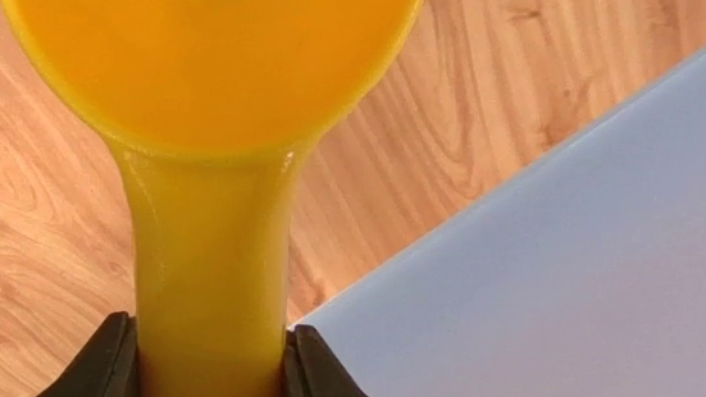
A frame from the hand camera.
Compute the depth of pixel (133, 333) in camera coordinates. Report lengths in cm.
roughly 12.4 cm
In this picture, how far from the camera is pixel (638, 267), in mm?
roughly 530 mm
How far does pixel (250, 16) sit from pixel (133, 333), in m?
roughly 0.054 m
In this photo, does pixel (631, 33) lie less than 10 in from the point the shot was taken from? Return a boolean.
false
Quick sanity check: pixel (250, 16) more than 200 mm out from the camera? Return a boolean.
false
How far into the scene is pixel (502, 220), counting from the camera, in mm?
roughly 554 mm
